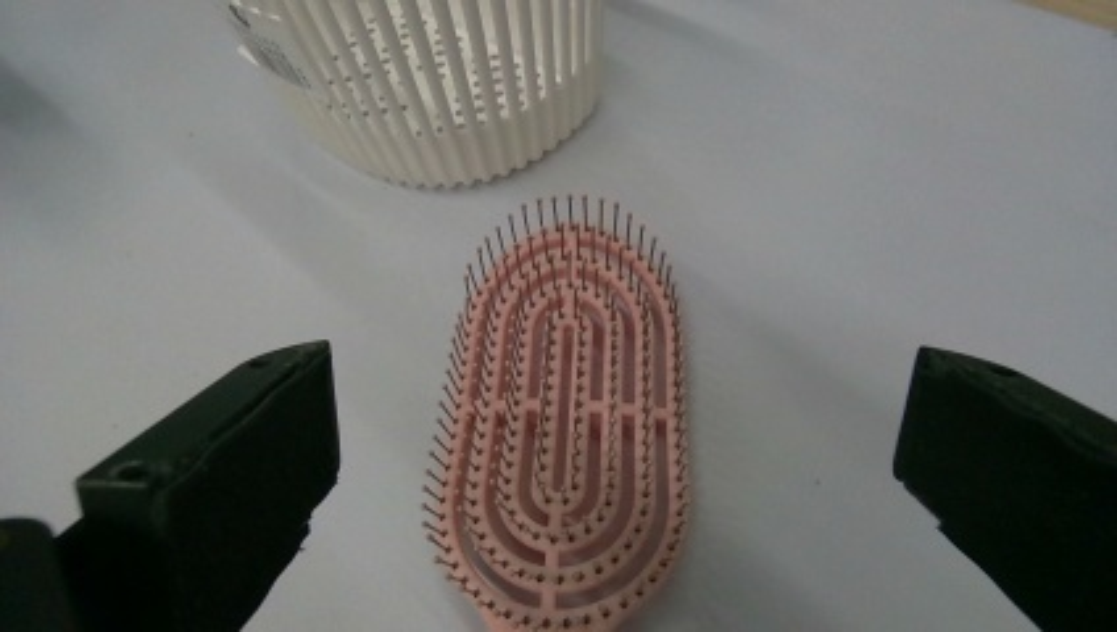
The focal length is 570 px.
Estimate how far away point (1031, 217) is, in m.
0.197
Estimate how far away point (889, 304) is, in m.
0.186
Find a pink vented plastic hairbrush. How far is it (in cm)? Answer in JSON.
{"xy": [559, 491], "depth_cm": 15.4}
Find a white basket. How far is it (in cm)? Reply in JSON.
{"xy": [441, 88], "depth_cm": 17.9}
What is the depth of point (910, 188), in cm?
20.8
